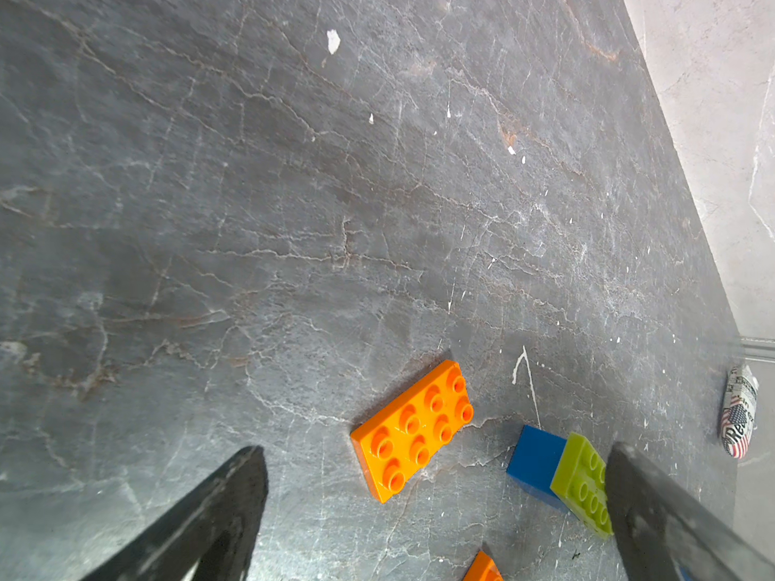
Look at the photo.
[INFO] the orange oblong brick @ (399, 439)/the blue brick @ (541, 446) closer to camera: The orange oblong brick.
[INFO] the orange oblong brick @ (399, 439) grip opening: 0.034 meters.
[INFO] d(the orange oblong brick @ (399, 439), the blue brick @ (541, 446)): 0.106 meters.
[INFO] the orange oblong brick @ (399, 439) maximum length: 0.064 meters.
